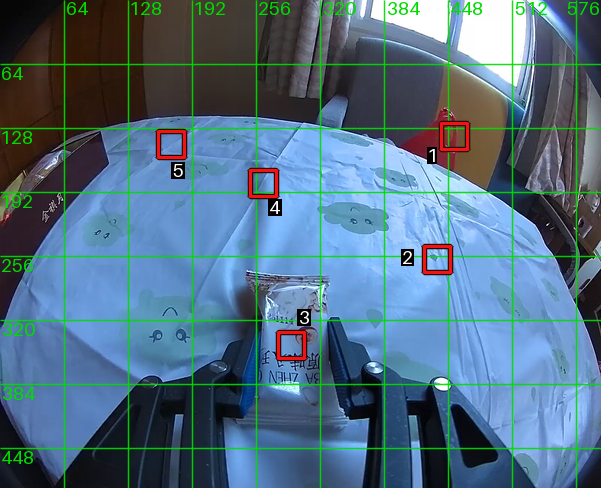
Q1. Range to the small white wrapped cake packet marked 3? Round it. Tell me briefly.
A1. Depth: 10 centimeters.

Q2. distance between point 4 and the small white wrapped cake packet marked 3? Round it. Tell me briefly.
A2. Around 16 centimeters, point to point.

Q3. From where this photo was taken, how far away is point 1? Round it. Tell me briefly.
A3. Roughly 45 centimeters from the viewpoint.

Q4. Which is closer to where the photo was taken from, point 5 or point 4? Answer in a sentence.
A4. It looks like point 4 is nearer.

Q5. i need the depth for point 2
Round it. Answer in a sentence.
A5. It's 17 centimeters away.

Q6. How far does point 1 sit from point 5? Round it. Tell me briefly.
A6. Straight line: 67 centimeters.

